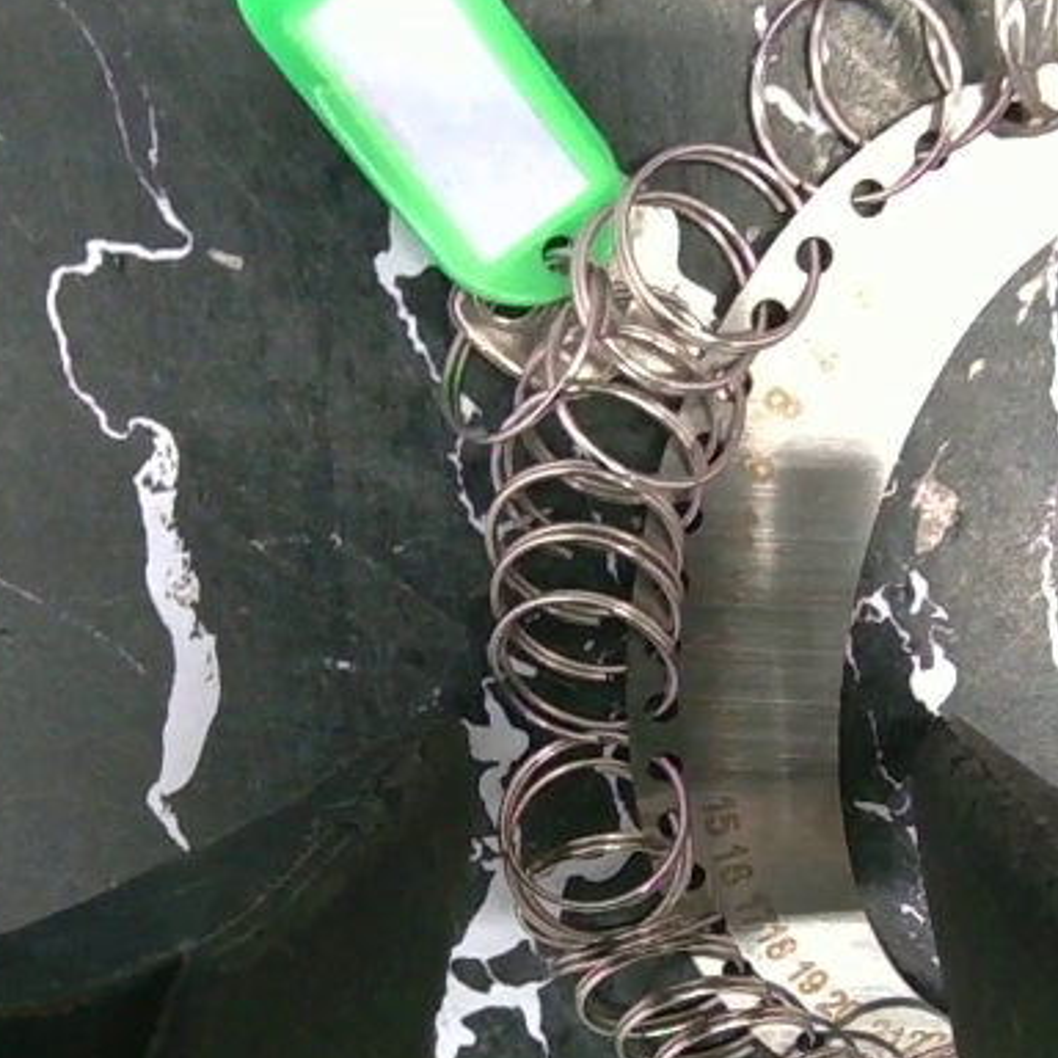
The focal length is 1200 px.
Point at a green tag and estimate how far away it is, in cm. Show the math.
Location: (384, 28)
Endpoints: (348, 150), (513, 17)
Size in the image = sqrt((513 - 348)^2 + (150 - 17)^2) = 212 px
Actual size: about 2.1 cm
Depth = focal length * actual size / size in the image = 1200 * 2.1 / 212 = 11.9 cm
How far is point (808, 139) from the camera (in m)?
0.13
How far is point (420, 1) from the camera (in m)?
0.12
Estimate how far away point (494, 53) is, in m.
0.12
